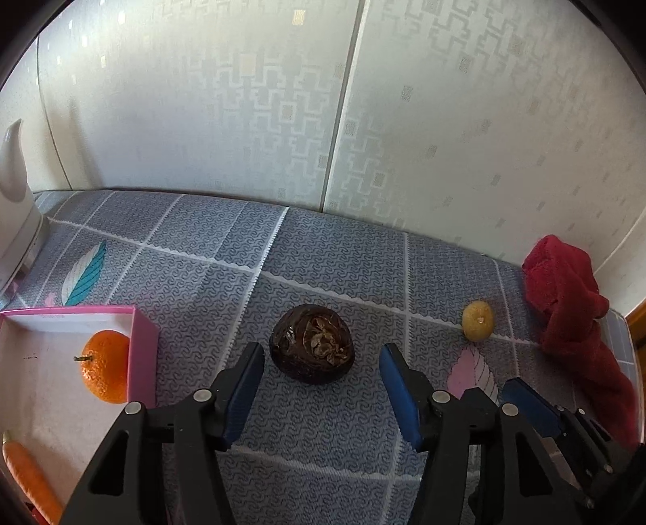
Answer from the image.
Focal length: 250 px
- does the yellow fruit seen at (x=479, y=319) exceed 30 cm in distance from the camera
- No
- Work out which of point (x=229, y=146) and the pink box seen at (x=141, y=319) is closer to the camera. Reply in plain English.
- It's the pink box seen at (x=141, y=319).
- If you measured from the camera, would point (x=287, y=100) or the dark brown wrinkled fruit seen at (x=311, y=343) be closer? Reply in plain English.
- Pretty sure it's the dark brown wrinkled fruit seen at (x=311, y=343).
- distance from camera to point (x=365, y=426)? I need it in cm. Reply in plain English.
- It's about 11.4 cm away.
- How much distance separates the camera from point (x=303, y=384)? I need it in cm. Reply in plain English.
- The depth is 12.3 cm.
